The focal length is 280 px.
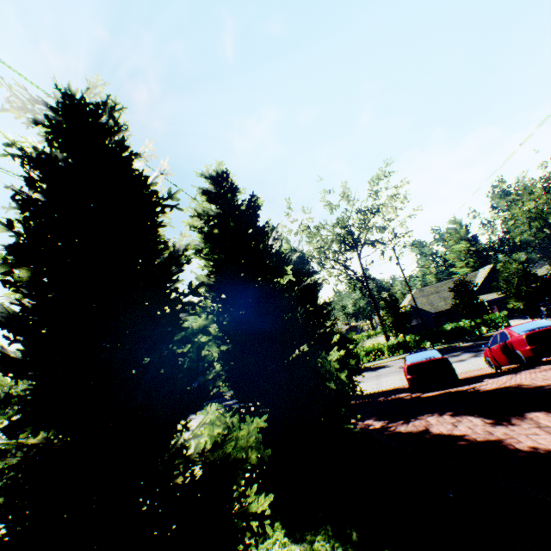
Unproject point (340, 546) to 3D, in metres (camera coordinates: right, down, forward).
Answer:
(1.02, 4.26, 4.33)

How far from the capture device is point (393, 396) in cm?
1255

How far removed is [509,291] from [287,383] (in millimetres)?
20898

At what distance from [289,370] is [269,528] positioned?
4.52 meters

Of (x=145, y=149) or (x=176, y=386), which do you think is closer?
(x=176, y=386)

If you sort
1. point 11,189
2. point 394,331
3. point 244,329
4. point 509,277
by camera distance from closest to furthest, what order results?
point 11,189
point 244,329
point 509,277
point 394,331

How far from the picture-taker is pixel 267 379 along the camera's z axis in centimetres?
872

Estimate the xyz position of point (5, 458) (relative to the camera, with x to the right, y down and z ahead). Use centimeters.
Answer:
(-322, 218, 329)

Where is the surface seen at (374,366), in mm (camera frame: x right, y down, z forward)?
(10746, 9901, 30031)

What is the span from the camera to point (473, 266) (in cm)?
6956

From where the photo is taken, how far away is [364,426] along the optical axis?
8.29 m

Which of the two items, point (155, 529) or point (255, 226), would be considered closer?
point (155, 529)

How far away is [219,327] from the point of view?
9078 mm

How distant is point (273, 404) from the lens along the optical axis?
8672mm

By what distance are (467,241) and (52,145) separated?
8656 centimetres

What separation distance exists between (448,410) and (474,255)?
3082 inches

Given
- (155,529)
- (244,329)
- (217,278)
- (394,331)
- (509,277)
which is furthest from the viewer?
(394,331)

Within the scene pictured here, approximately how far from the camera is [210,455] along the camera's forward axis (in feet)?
14.0

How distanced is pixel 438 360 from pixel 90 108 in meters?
13.4

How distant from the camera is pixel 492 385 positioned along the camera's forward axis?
29.8 feet

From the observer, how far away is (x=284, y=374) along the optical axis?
26.8 ft

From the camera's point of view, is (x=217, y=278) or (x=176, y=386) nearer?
(x=176, y=386)

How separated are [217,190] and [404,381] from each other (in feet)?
58.6
